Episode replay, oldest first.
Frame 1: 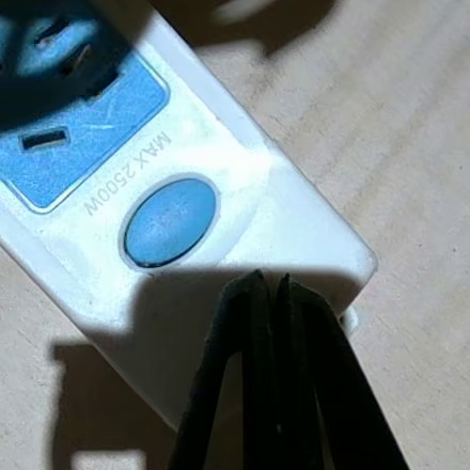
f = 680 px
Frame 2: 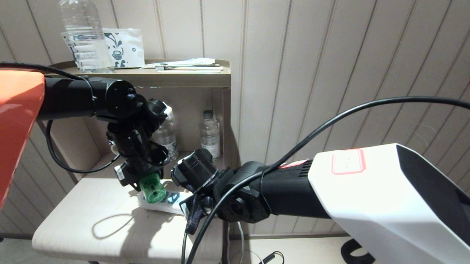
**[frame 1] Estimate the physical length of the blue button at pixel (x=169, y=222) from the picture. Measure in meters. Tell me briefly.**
Roughly 0.022 meters.

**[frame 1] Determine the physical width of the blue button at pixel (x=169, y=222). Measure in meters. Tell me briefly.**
0.014 meters wide.

